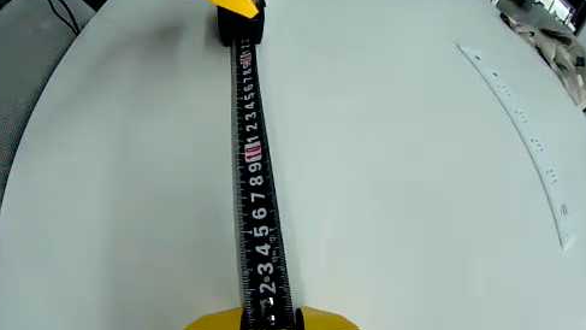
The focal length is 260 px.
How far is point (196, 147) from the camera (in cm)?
17.1
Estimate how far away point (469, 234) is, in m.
0.144
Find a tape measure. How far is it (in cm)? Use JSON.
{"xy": [267, 306], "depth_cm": 11.2}
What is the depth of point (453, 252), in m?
0.139
